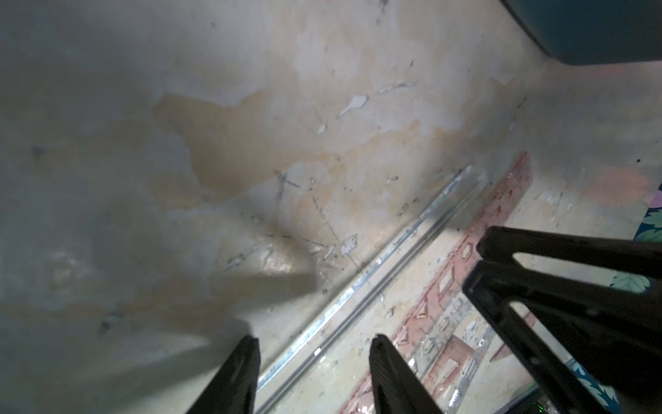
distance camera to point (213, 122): 7.1 centimeters.
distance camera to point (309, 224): 9.8 centimeters.
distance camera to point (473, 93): 13.1 centimeters.
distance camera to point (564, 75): 17.8 centimeters.
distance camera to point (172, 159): 6.8 centimeters.
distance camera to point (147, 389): 8.0 centimeters.
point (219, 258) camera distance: 8.2 centimeters.
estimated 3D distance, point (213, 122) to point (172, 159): 1.6 centimeters.
